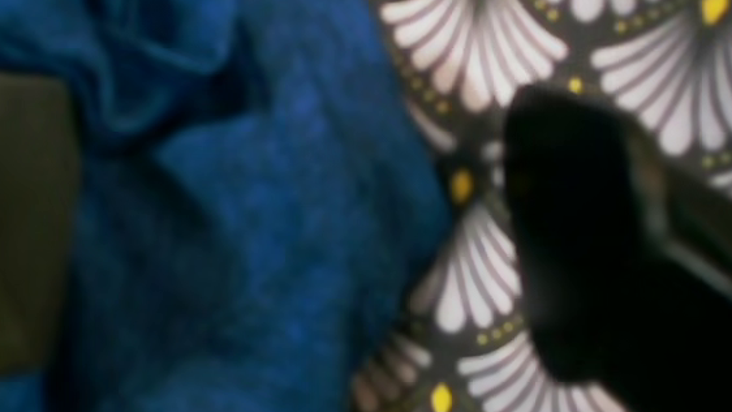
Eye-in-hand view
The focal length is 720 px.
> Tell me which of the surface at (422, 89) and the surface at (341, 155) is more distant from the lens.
It's the surface at (422, 89).
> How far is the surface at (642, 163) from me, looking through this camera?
Close to 7.0 centimetres.
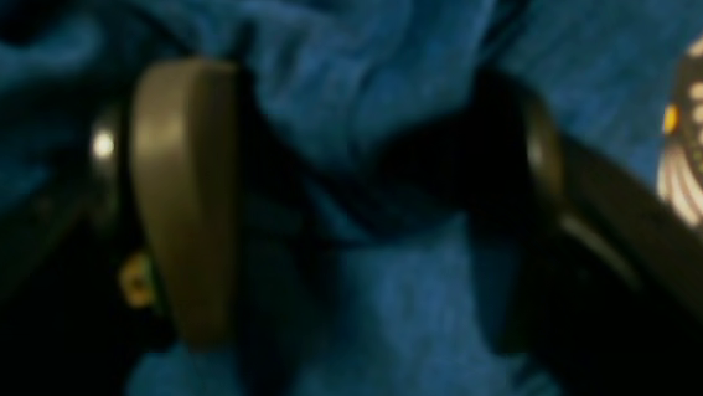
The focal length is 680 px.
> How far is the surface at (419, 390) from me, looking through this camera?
Close to 10.2 centimetres.
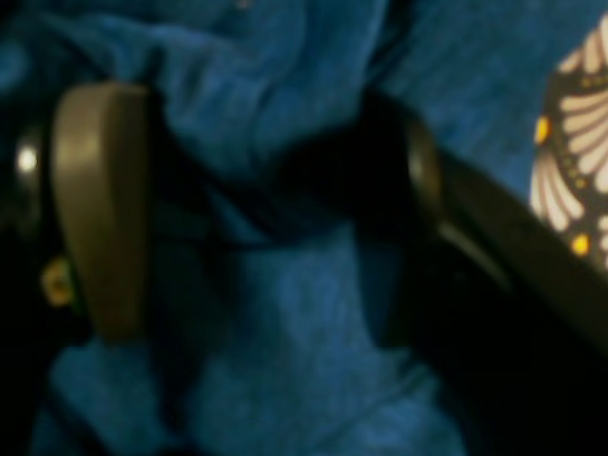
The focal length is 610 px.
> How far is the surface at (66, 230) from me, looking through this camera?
Close to 7.5 centimetres.
